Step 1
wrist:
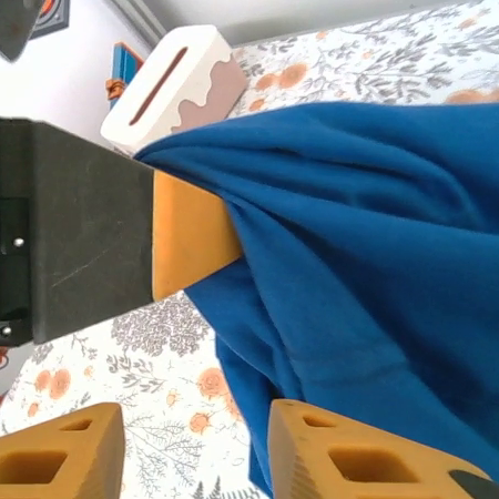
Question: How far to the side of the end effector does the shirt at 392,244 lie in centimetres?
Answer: right by 6.2

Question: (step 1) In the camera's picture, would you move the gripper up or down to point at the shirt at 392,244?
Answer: up

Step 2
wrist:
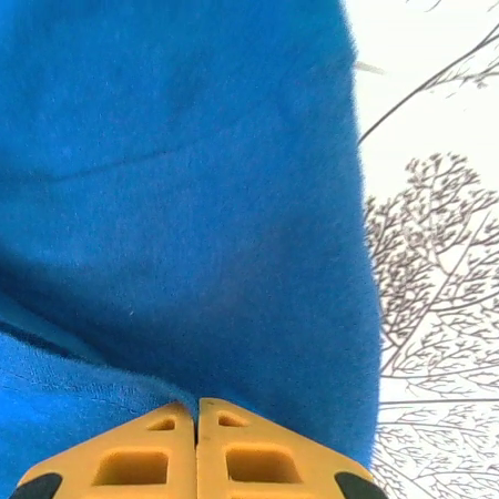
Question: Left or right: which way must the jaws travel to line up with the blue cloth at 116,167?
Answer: left

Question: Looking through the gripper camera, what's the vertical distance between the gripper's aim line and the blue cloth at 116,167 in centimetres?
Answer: up by 4.9

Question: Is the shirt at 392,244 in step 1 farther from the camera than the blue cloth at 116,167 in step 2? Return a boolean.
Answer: True

